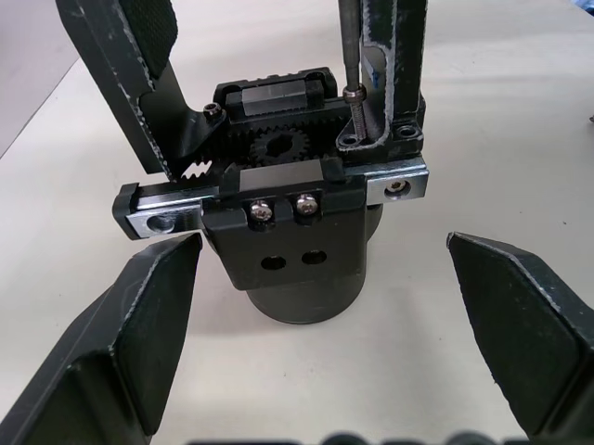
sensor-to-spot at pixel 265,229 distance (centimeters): 8.1
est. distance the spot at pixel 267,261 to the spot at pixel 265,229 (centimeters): 1.3
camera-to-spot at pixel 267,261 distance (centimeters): 9.2
